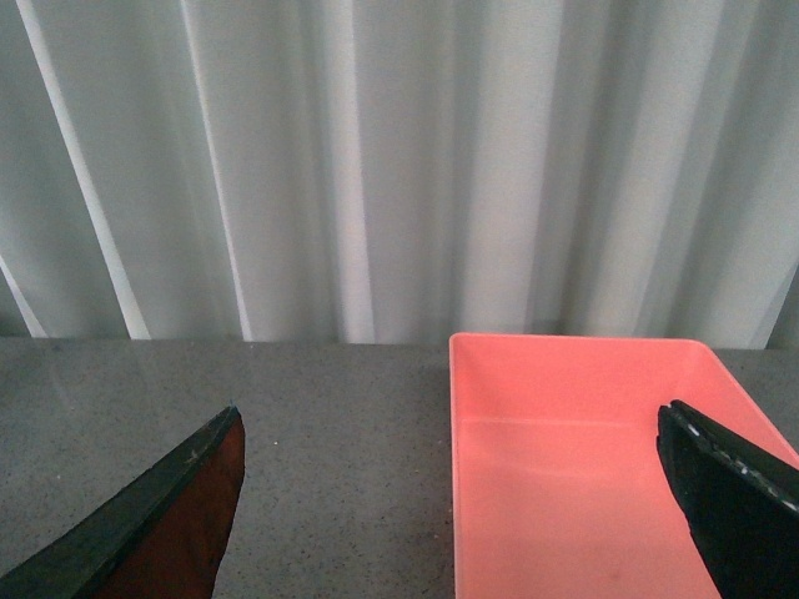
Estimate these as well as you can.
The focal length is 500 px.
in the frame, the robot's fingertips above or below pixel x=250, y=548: above
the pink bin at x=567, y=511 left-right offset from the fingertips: 13.5 centimetres right
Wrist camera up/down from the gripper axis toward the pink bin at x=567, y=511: down
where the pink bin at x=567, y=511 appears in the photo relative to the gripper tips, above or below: below
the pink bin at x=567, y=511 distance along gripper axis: 20.3 centimetres
